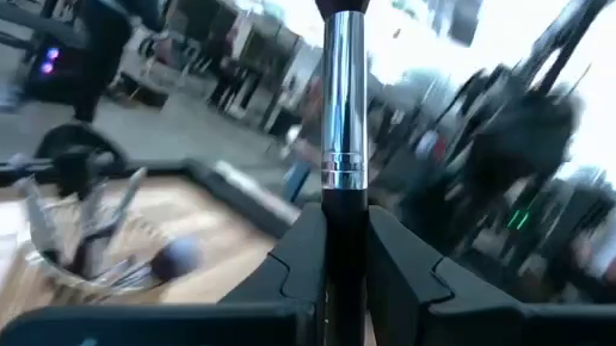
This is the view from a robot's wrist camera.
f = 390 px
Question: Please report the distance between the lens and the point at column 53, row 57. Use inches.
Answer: The distance between the lens and the point at column 53, row 57 is 110.7 in.

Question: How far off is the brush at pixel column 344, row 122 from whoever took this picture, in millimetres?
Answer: The distance from the camera to the brush at pixel column 344, row 122 is 94 mm.

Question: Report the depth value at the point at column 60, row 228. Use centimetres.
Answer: Along the camera's viewing axis, the point at column 60, row 228 is 22.6 cm out.

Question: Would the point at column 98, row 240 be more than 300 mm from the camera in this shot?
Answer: No.

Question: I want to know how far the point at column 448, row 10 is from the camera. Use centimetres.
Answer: The point at column 448, row 10 has a depth from the camera of 365.5 cm.

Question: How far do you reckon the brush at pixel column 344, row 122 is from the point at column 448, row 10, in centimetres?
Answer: The vector from the brush at pixel column 344, row 122 to the point at column 448, row 10 has a length of 411.7 cm.

